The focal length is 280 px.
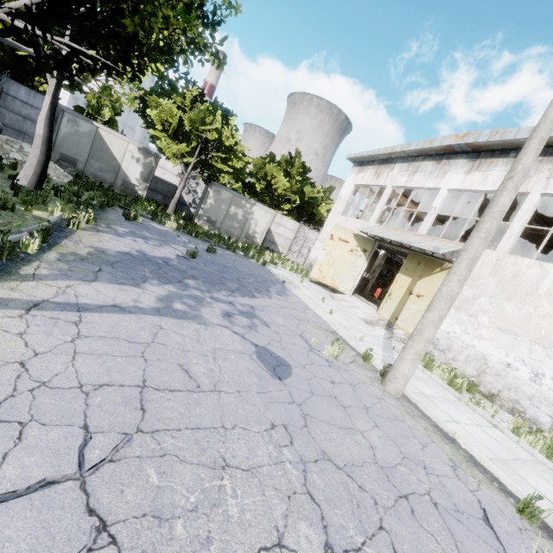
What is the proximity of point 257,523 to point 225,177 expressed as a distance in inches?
824

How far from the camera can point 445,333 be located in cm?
1227

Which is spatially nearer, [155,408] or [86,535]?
[86,535]

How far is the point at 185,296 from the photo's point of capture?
6.67 m

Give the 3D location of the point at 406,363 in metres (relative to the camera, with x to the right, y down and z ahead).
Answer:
(3.07, 2.05, 6.53)

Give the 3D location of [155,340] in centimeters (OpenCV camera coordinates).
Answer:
(-192, 102, 440)

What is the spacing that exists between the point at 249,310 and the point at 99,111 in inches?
1147

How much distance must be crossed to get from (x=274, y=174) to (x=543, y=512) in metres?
26.8

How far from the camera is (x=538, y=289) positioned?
10.0 m

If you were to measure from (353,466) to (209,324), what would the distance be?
11.7ft

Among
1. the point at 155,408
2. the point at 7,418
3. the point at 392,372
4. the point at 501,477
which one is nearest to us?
the point at 7,418

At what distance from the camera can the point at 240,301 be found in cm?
827

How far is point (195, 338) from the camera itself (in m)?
5.03

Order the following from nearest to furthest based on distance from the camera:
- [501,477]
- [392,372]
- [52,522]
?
[52,522], [501,477], [392,372]

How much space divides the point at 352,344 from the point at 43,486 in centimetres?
817

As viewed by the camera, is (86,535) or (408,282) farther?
(408,282)

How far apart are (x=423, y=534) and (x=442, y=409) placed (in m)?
4.91

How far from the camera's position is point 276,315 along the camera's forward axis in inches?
333

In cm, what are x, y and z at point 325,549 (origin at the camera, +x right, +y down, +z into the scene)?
(44, 247, 250)

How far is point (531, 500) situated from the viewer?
4332 millimetres

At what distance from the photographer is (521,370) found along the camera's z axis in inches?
382

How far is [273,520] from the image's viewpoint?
2539mm
